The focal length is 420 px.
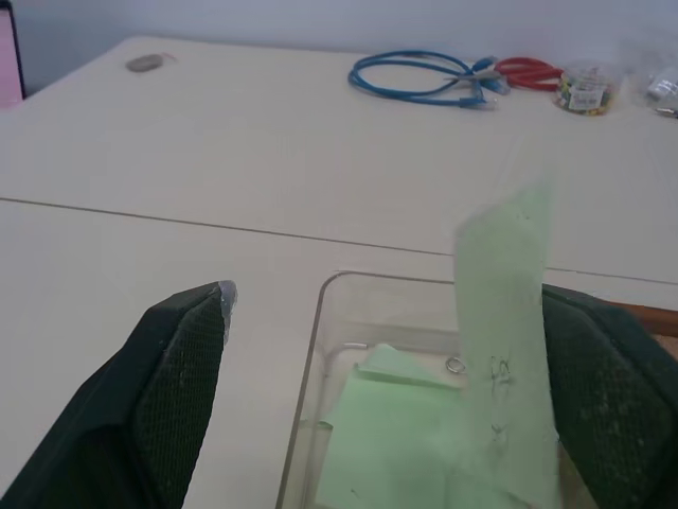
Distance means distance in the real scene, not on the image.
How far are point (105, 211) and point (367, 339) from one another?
224mm

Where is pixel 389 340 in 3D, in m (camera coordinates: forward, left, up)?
(0.214, -0.026, -0.042)

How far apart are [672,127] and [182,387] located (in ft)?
1.840

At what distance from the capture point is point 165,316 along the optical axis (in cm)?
7.6

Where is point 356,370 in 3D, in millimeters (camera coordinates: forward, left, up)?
(202, -9, -54)

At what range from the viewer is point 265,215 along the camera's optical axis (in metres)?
0.310

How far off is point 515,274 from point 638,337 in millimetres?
27

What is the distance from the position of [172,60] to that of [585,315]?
619 millimetres

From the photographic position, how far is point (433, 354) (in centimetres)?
20.7

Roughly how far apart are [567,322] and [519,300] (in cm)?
1.2

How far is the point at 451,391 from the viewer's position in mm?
192

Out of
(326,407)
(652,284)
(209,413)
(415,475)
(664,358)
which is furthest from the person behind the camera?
(652,284)

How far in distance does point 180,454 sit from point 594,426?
70mm

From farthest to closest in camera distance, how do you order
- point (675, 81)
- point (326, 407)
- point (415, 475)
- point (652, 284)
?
point (675, 81)
point (652, 284)
point (326, 407)
point (415, 475)

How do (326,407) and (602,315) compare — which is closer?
(602,315)

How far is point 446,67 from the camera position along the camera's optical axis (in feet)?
1.872

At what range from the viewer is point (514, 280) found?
90 millimetres

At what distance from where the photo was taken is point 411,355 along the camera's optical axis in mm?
206

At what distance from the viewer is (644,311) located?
23.2cm

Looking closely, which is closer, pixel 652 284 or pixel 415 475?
pixel 415 475

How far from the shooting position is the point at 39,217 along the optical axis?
0.300 m

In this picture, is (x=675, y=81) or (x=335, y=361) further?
(x=675, y=81)

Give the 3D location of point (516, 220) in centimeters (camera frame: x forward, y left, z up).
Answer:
(9.3, -4.0, 0.9)
